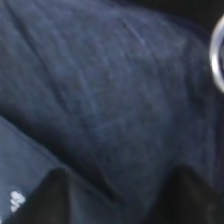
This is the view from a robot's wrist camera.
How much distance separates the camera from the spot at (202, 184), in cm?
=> Around 10.5 centimetres.
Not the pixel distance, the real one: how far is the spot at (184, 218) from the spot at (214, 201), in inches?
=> About 0.4 inches apart.
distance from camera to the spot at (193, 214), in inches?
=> It's 3.7 inches away.
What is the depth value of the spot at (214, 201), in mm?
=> About 95 millimetres from the camera.
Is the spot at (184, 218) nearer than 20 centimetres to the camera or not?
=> Yep
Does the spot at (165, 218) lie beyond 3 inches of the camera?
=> Yep
